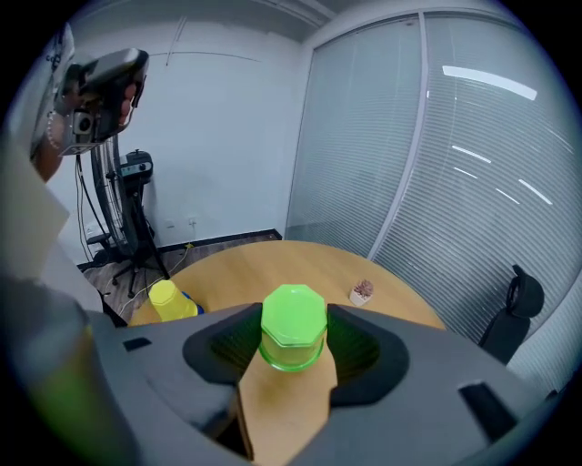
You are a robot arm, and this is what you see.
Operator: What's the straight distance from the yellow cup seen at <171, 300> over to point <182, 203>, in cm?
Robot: 152.1 cm
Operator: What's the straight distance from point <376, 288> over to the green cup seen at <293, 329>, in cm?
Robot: 48.4 cm
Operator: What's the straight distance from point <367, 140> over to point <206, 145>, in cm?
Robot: 137.1 cm
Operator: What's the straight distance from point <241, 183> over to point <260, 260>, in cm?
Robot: 123.7 cm
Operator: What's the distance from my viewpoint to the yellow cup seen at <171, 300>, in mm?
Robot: 154 mm
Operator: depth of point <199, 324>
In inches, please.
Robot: 2.4 in
